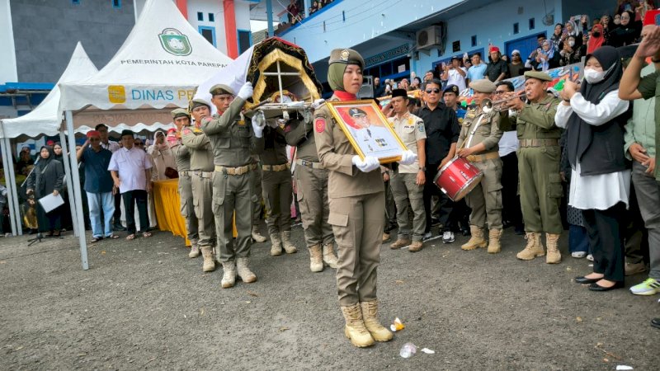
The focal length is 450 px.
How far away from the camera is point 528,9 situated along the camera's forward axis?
39.2 feet

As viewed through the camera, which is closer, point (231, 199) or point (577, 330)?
point (577, 330)

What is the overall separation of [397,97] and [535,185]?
1.98 m

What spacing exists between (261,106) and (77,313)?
9.44ft

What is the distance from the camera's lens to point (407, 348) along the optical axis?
316 cm

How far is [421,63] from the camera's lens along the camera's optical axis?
15.9 metres

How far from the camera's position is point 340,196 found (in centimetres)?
331

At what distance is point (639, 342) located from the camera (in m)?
3.02

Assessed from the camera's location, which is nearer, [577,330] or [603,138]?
[577,330]

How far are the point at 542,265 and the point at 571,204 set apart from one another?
0.88 m

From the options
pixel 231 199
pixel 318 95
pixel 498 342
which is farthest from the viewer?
pixel 318 95

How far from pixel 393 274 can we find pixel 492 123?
2.12 m

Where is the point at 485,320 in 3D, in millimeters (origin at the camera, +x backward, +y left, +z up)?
(-3568, -1243, -1078)

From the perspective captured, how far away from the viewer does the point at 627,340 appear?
3064mm

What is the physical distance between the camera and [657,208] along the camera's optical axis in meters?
3.59

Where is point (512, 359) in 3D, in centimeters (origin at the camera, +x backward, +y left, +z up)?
(-293, -120, -115)

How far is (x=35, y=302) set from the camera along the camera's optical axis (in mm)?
5145

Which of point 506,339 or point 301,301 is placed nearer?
point 506,339

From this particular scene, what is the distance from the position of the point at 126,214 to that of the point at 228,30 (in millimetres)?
16112

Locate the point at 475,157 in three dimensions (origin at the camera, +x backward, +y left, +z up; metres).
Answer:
(-5.42, -1.77, 0.34)

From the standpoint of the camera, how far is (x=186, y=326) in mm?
4035

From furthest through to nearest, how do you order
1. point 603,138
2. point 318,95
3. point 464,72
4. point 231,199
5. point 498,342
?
point 464,72, point 318,95, point 231,199, point 603,138, point 498,342

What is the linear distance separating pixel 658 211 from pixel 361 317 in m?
2.54
